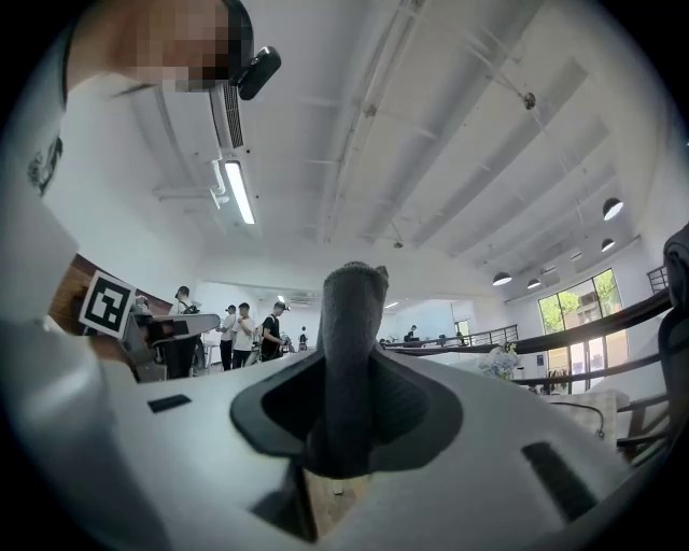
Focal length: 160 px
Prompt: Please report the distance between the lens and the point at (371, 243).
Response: 418.5 cm

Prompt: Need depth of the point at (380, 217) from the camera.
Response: 350.9 cm

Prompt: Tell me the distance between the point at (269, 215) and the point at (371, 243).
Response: 255.7 cm

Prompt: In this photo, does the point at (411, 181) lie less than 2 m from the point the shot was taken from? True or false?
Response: false

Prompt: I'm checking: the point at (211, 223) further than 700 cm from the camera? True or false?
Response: false

